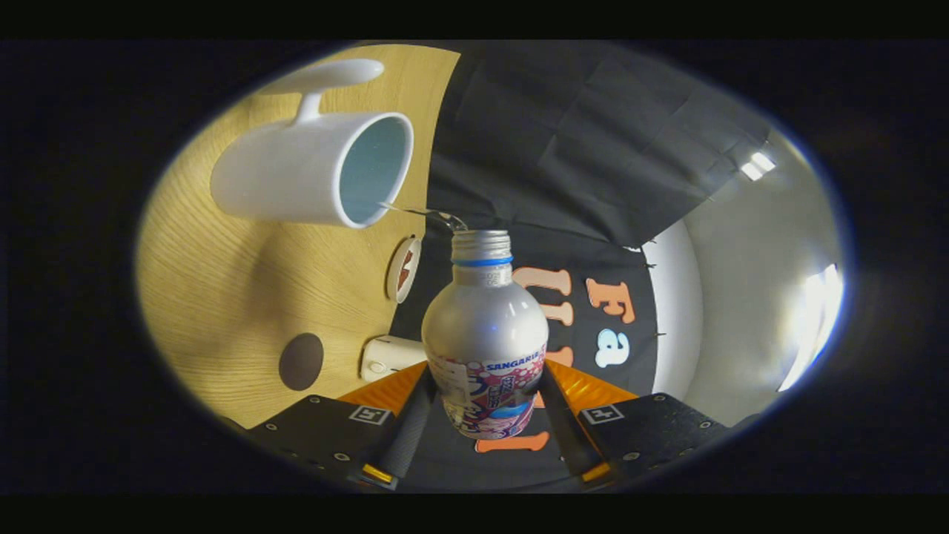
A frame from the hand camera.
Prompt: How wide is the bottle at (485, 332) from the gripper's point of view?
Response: About 5.9 cm, judging by the image.

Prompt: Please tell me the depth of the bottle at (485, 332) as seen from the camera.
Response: Roughly 9.8 cm.

